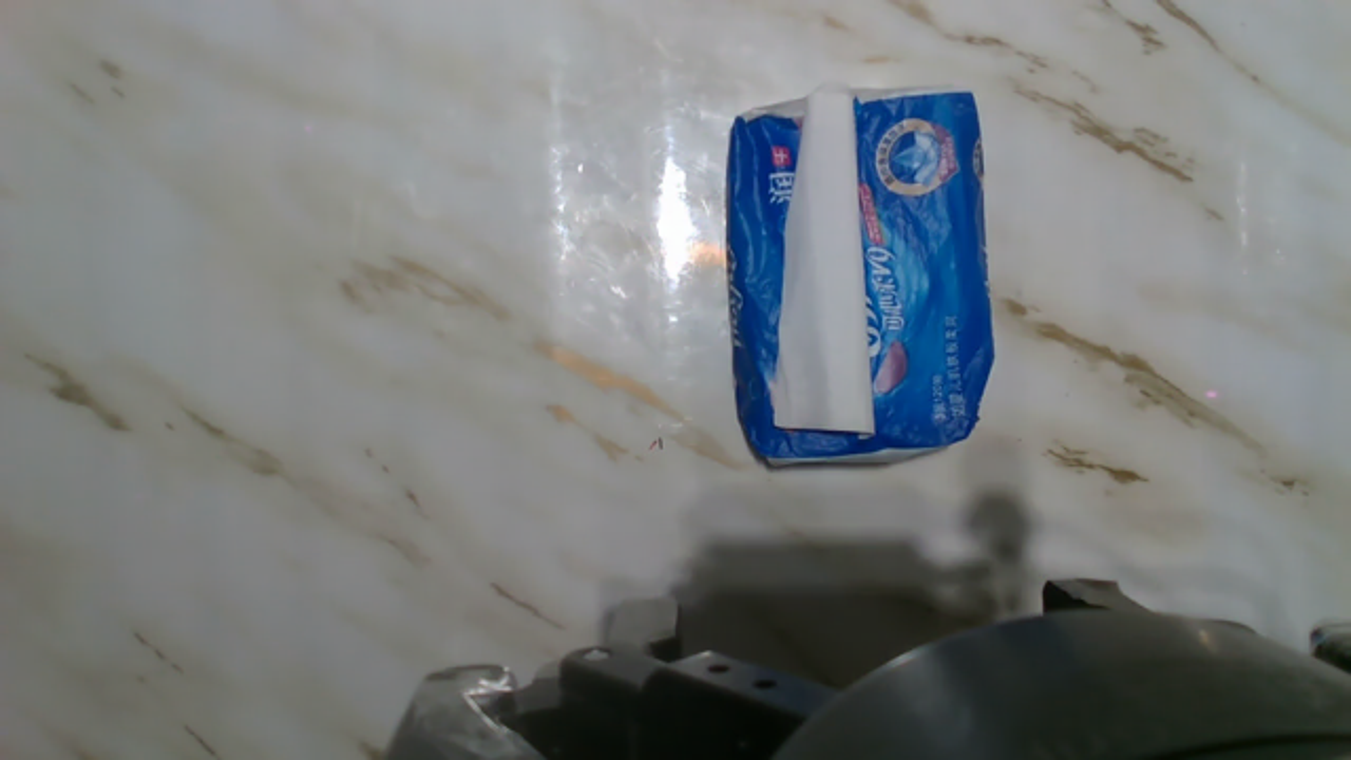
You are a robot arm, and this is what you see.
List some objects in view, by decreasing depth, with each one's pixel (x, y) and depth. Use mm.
1. blue tissue pack: [919, 155], 378 mm
2. white paper strip: [822, 383], 375 mm

